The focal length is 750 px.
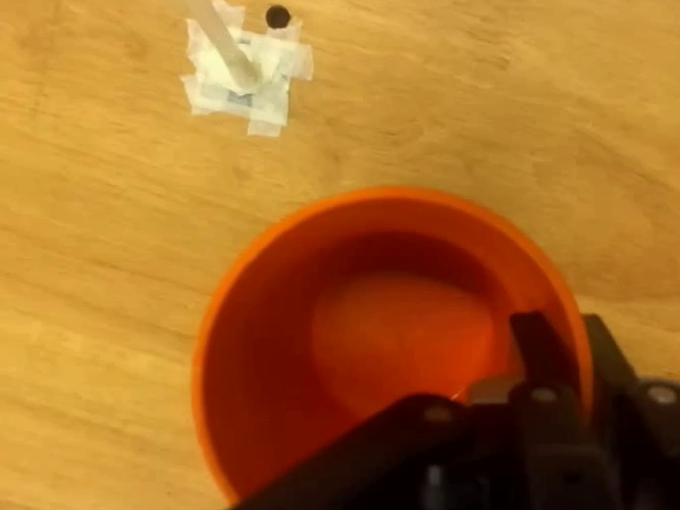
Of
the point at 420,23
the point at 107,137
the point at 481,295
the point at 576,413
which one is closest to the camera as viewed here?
the point at 576,413

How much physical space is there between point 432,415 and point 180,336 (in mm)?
217

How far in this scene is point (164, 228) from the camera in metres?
0.311

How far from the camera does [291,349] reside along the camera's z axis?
0.199 meters

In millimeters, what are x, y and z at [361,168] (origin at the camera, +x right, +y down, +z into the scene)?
(9, -34, 299)

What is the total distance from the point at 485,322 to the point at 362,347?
0.035 metres

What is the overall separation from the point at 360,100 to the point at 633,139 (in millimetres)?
109

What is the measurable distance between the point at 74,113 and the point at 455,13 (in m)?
0.153

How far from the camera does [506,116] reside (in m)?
0.290

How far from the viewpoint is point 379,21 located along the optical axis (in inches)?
11.36

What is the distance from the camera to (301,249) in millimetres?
176

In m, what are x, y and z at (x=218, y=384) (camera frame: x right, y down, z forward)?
(-0.026, 0.029, 0.168)

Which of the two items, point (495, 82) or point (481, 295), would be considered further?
point (495, 82)

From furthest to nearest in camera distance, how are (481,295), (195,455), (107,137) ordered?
(195,455) → (107,137) → (481,295)

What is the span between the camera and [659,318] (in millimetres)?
298

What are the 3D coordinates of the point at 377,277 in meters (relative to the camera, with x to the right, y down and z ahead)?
(0.011, 0.006, 0.205)

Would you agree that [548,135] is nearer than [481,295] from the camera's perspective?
No

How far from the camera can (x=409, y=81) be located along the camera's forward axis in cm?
29.1

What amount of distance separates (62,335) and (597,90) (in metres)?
0.239

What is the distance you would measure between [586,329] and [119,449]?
24.4 cm

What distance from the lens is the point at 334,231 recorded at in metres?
0.175

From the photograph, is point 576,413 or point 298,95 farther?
point 298,95

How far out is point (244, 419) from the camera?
17.5 cm
